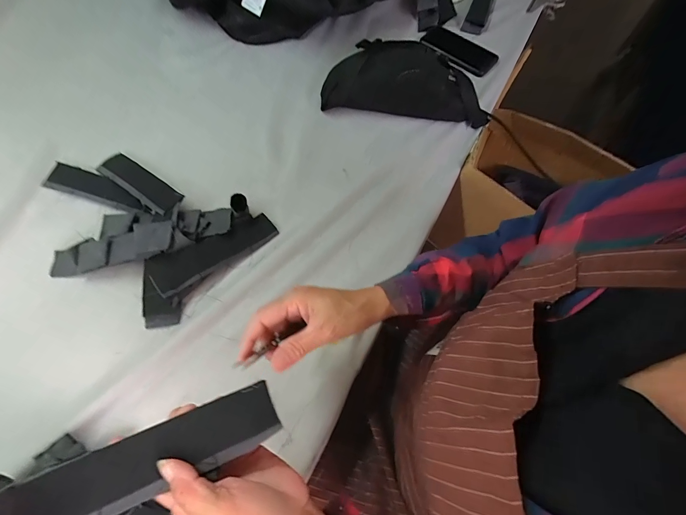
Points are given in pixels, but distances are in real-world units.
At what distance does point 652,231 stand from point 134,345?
1.837ft

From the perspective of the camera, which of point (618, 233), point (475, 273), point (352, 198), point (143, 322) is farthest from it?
point (352, 198)

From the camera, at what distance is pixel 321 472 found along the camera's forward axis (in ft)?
1.590

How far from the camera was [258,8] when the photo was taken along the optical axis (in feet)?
2.104

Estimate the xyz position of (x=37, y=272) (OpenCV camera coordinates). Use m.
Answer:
(-0.448, 0.022, 0.482)

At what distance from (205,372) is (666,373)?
45.1cm

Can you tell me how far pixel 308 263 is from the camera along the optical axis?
0.509 metres

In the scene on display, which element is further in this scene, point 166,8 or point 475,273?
point 166,8

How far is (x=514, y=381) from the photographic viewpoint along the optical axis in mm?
225

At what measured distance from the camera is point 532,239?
13.08 inches

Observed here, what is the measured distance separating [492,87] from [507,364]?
2.553 feet

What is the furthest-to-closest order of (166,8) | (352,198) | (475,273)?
(166,8)
(352,198)
(475,273)

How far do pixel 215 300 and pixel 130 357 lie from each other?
5.25 inches

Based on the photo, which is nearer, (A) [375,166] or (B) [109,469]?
(B) [109,469]

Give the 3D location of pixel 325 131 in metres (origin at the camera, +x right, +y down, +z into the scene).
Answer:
(-0.029, -0.216, 0.564)

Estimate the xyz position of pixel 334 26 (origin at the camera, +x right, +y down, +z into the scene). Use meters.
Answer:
(-0.016, -0.455, 0.648)

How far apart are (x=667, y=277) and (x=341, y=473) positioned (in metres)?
0.456

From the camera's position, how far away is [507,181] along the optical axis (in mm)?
1039

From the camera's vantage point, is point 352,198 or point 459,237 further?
point 459,237

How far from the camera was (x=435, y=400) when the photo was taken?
27.1cm

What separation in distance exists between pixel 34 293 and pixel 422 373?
558 millimetres

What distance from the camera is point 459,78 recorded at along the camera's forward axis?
1.942ft

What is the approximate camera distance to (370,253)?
551 mm
